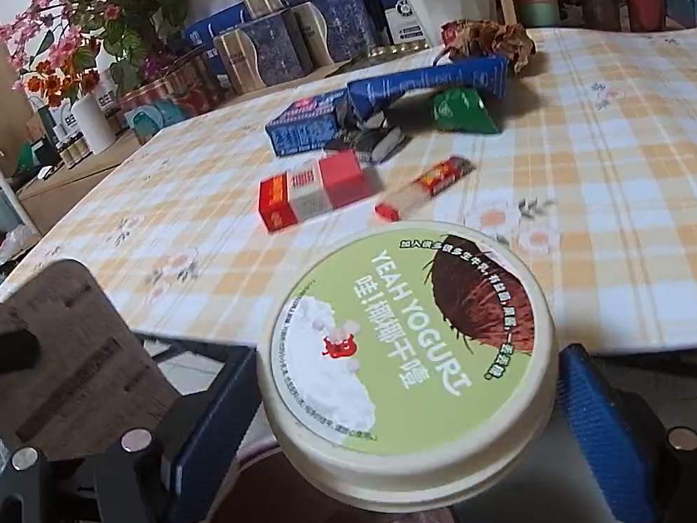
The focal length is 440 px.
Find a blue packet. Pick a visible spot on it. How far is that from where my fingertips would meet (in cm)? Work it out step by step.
Where the fingertips would meet: at (414, 359), depth ≈ 12.9 cm
Blue packet: at (486, 74), depth ≈ 36.2 cm
Forward = object depth - fingertip depth = 36.2 - 12.9 = 23.3 cm
Right of the fingertips ≈ 6.6 cm
Down from the fingertips ≈ -18.2 cm
Distance = sqrt(forward^2 + right^2 + down^2) = sqrt(23.3^2 + 6.6^2 + (-18.2)^2) = 30.3 cm
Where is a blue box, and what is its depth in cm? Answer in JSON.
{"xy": [305, 125], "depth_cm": 44.0}
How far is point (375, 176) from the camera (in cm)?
37.3
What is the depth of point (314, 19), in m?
0.877
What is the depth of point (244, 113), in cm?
68.9
